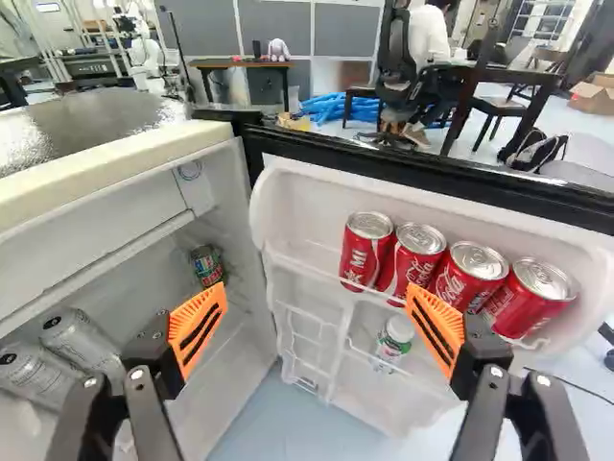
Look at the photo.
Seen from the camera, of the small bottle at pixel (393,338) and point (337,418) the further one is point (337,418).
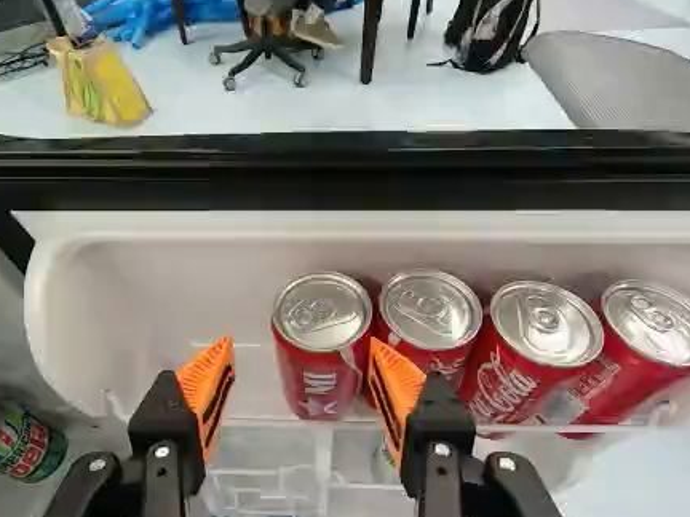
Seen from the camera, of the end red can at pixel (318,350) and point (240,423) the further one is point (240,423).
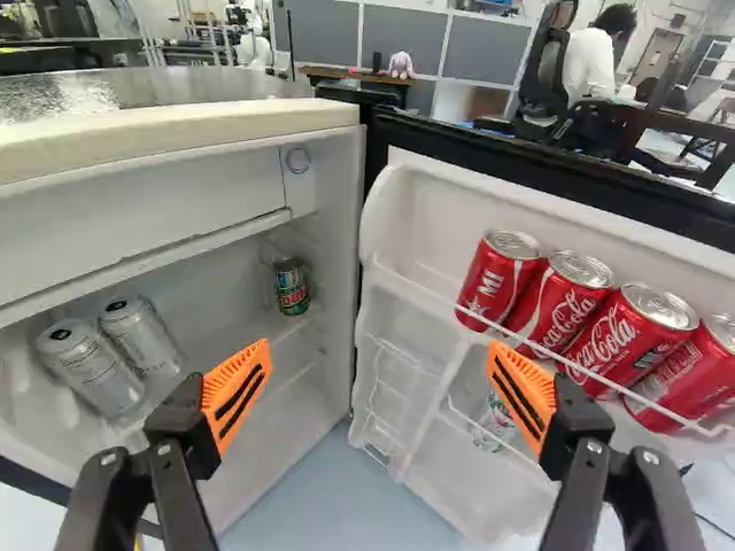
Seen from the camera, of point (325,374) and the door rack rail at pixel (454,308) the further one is point (325,374).
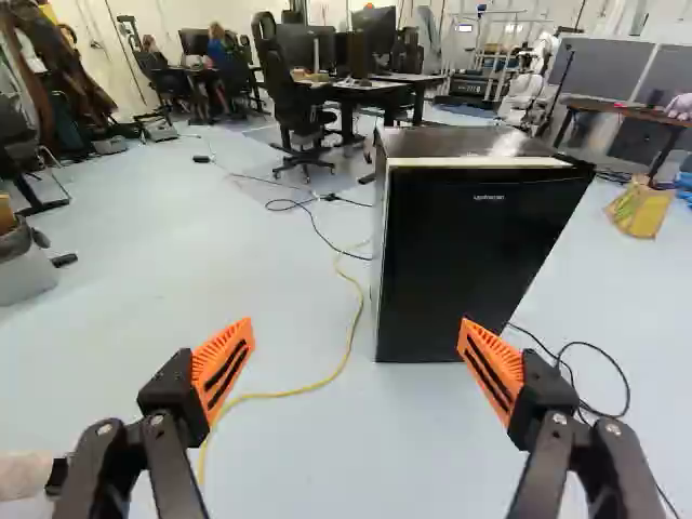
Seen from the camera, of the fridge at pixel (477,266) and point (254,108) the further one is point (254,108).
